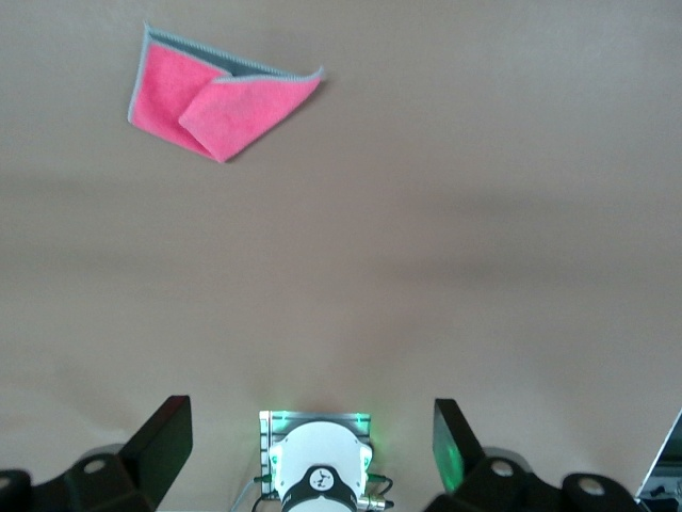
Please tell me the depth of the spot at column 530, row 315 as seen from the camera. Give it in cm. 66.0 centimeters.
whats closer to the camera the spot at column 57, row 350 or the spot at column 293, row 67 The spot at column 293, row 67.
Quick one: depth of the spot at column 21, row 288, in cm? 61.1 centimeters.
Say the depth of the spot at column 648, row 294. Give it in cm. 65.4 centimeters.
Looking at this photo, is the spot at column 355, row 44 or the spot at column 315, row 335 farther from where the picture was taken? The spot at column 315, row 335.
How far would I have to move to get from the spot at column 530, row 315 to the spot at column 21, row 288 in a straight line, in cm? 78.4 centimeters.
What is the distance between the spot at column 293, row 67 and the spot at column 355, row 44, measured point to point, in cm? 8.1 centimeters.
